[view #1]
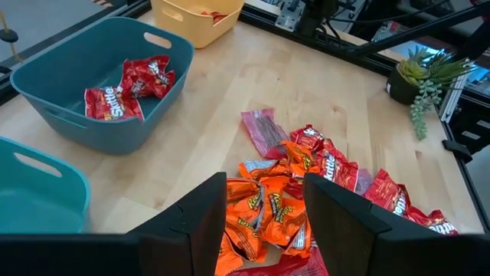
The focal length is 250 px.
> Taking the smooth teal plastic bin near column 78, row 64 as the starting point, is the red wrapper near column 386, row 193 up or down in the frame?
down
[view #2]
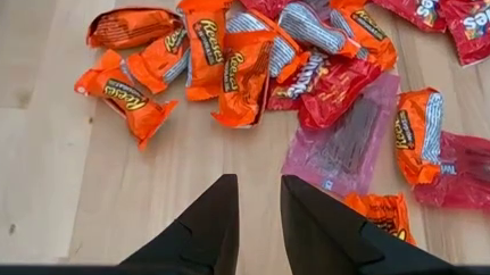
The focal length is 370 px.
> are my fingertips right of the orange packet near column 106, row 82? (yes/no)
yes
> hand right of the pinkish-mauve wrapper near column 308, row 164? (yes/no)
no
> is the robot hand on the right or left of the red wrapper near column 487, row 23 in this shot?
left
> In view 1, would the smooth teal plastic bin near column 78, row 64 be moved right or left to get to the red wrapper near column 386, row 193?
right
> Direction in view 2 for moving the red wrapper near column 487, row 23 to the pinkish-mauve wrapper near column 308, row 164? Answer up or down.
down
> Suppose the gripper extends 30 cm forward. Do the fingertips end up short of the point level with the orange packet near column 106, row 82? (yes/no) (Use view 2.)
no
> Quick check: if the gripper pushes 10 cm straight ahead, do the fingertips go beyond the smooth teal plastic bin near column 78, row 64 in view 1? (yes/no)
no
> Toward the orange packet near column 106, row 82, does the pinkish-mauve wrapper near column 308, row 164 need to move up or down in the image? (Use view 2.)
up
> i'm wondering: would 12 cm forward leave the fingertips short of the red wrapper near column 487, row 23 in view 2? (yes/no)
yes
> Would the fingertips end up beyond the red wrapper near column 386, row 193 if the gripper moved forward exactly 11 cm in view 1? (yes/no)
no
